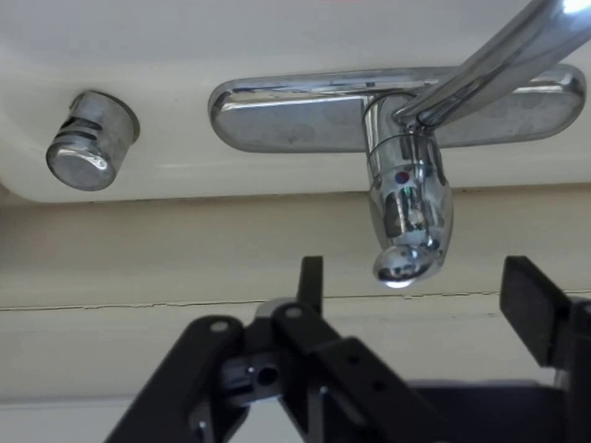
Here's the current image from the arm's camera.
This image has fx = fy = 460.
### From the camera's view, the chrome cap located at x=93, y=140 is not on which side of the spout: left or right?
right

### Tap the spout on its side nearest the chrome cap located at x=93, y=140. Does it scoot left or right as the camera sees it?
right

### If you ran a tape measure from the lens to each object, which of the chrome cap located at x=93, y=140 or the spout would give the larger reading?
the chrome cap

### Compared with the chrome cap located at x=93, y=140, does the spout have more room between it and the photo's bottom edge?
yes

